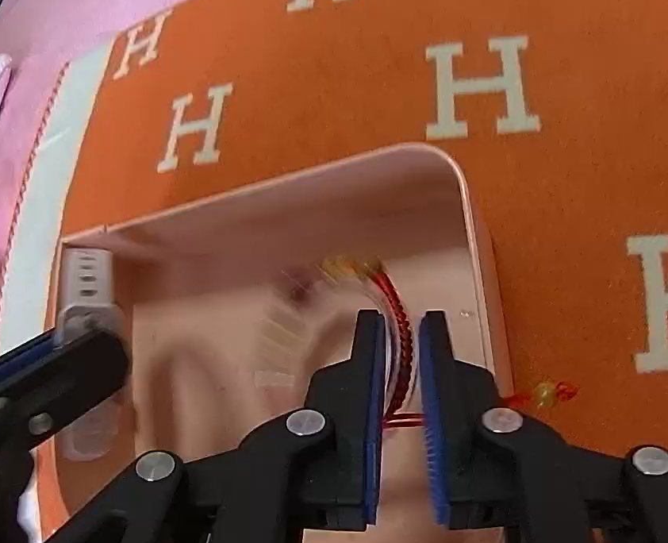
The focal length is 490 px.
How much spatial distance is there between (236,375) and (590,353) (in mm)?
130

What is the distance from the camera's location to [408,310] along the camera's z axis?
16.2 centimetres

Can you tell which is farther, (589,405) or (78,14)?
(78,14)

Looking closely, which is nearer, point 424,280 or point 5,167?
point 424,280

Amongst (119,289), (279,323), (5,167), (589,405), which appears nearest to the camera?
(589,405)

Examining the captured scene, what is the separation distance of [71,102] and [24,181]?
0.237 ft

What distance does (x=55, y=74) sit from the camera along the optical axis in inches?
24.61

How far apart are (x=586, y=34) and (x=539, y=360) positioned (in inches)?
4.96

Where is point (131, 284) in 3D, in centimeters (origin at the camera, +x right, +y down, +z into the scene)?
(-9.7, 0.8, 21.9)

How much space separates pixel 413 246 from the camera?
6.48 inches

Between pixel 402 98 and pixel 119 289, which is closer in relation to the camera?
pixel 402 98

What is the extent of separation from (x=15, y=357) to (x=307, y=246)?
0.112 meters

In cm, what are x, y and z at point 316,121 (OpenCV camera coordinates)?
(-0.8, -6.4, 20.3)

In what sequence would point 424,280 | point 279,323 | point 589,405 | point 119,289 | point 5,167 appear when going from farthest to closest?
1. point 5,167
2. point 119,289
3. point 279,323
4. point 424,280
5. point 589,405

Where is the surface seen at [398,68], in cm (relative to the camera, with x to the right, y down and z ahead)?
(2.6, -8.5, 19.0)

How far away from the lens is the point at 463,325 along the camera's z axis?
15.3cm

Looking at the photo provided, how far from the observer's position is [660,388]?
122mm

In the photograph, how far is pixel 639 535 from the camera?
0.174ft

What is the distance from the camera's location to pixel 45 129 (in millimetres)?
327

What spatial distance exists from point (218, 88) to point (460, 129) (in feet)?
0.443

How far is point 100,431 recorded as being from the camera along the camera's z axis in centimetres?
17.8

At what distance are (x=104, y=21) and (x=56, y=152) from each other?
1.405ft

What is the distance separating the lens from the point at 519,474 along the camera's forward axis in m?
0.065
